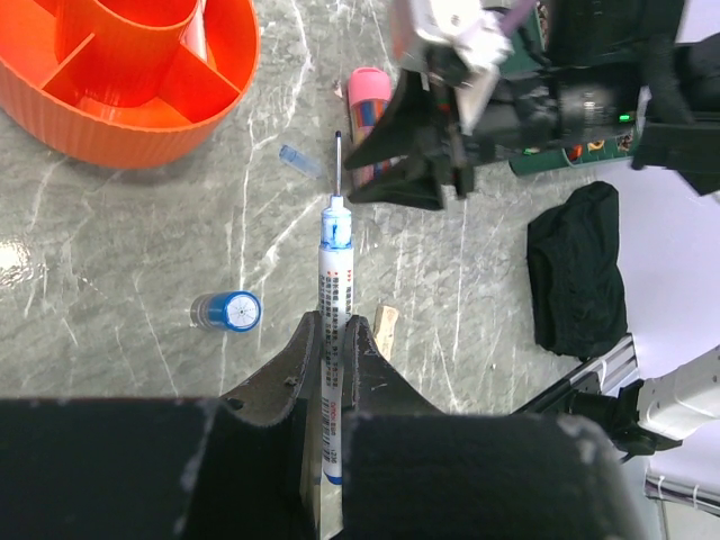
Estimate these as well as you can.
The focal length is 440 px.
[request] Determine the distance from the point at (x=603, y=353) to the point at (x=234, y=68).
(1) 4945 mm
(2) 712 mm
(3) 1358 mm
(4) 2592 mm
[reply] 2
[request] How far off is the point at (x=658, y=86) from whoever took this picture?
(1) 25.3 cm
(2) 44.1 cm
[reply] 1
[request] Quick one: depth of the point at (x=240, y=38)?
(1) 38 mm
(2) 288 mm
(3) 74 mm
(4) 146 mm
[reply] 2
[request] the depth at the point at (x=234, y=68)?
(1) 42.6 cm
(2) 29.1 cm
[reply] 2
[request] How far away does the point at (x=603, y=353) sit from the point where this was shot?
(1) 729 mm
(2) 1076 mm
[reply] 1
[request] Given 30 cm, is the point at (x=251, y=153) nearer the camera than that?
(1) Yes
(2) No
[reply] 2
